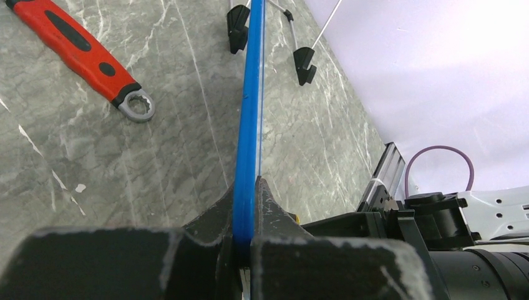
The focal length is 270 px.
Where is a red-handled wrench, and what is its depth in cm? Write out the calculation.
Pixel: (61, 32)
Endpoints: (69, 68), (97, 40)
Apparent size = sqrt((97 - 69)^2 + (68 - 40)^2) = 40 px
Real size: about 3.5 cm
Depth = focal length * real size / apparent size = 270 * 3.5 / 40 = 23.6 cm
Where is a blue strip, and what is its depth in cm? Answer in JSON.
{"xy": [248, 147], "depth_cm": 9.8}
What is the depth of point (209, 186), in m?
0.291
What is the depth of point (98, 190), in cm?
21.9
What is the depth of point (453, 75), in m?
0.565
